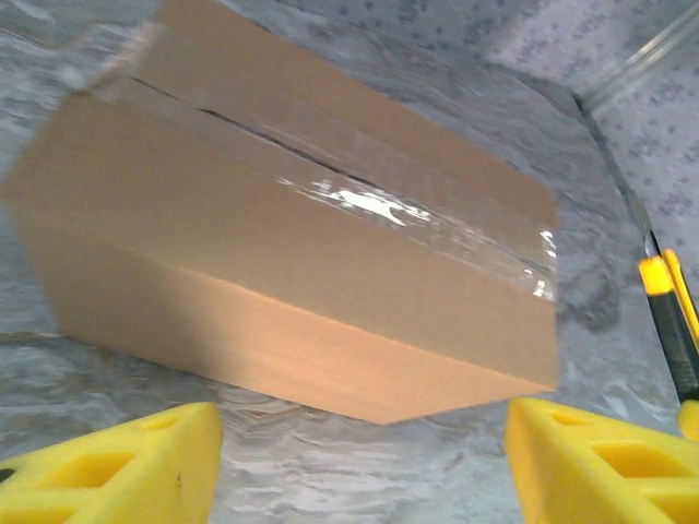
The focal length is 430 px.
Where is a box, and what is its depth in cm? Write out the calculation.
Position in the image: (236, 217)
Endpoints: (52, 118), (540, 390)
Size in the image = √((540 − 52)² + (390 − 118)²) = 559 px
Actual size ≈ 22.4 cm
Depth = focal length × actual size / size in the image = 430 × 22.4 / 559 = 17.2 cm
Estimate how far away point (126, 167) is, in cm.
14.9
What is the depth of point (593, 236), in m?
0.590
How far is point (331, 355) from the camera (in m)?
0.200
